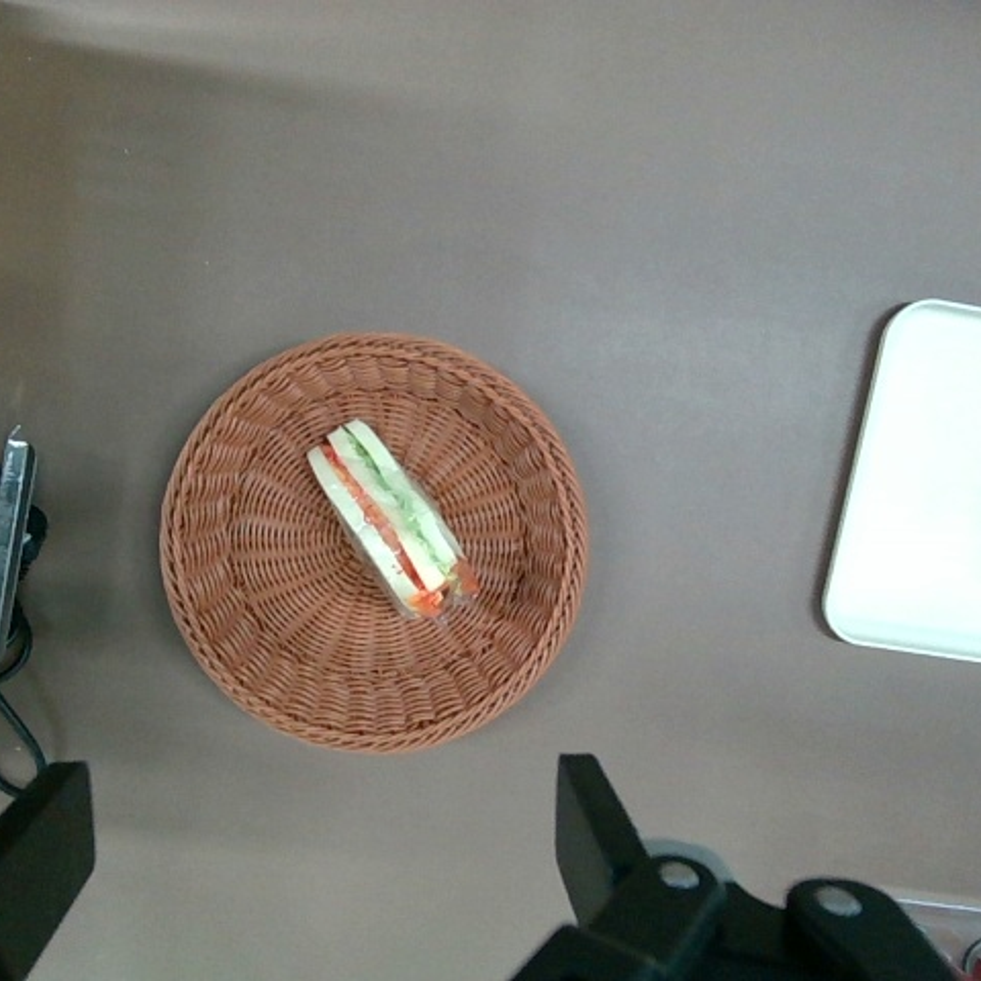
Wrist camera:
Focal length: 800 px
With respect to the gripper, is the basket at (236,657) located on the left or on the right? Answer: left
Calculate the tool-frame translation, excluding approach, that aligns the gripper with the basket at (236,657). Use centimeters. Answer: 12.8 to the left, then 12.4 down
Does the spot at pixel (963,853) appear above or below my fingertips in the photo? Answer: below
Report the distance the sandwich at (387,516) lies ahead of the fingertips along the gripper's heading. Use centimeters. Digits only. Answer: 33.7
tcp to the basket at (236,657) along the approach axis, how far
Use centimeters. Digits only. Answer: 38.7
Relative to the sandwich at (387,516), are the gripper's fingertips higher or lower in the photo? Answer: lower
